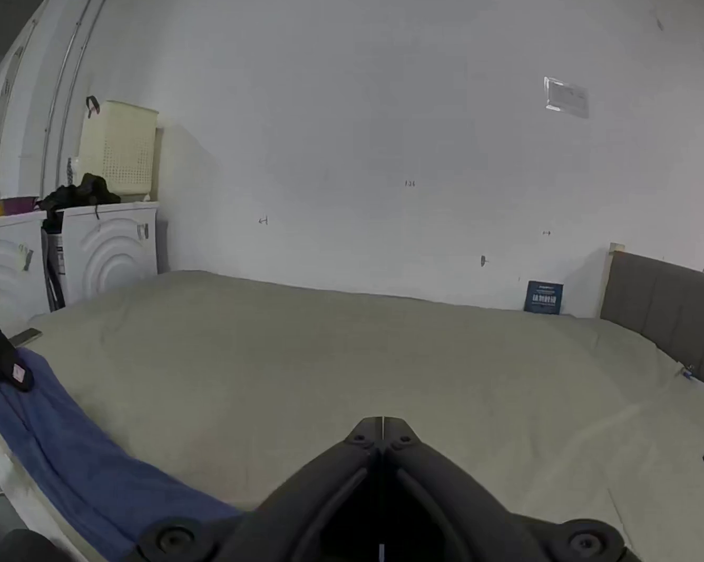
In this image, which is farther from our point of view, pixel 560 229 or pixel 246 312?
pixel 560 229

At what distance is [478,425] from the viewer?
1.411 ft

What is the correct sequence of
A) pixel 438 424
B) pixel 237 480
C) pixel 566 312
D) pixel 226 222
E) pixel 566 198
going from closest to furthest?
pixel 237 480 → pixel 438 424 → pixel 566 198 → pixel 566 312 → pixel 226 222

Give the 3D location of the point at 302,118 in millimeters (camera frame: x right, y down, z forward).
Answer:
(-237, -723, 1211)

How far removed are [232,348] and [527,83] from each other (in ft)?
4.876

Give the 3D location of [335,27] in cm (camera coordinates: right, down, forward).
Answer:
(-11.4, -118.6, 107.7)

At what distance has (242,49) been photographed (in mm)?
1184

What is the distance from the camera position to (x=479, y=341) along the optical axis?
0.784 m

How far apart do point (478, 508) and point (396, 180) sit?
123.9 cm

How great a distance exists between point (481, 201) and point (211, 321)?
42.86 inches

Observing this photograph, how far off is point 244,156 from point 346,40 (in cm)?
72.0

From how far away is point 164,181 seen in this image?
142.4cm

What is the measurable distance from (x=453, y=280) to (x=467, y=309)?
0.156 meters

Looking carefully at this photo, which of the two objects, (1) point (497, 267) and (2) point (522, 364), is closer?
(2) point (522, 364)

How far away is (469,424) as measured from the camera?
43.5 centimetres

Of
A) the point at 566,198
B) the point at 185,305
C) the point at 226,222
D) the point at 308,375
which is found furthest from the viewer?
the point at 226,222

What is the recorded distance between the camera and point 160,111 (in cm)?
135.5

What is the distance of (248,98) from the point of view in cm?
123.7

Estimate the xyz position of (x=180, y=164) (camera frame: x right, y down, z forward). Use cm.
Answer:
(-93.6, -62.3, 138.4)

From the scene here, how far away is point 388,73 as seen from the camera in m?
1.091

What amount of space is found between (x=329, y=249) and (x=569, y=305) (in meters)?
1.132

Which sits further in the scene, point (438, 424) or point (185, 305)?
point (185, 305)

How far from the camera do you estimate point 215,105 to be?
1278mm
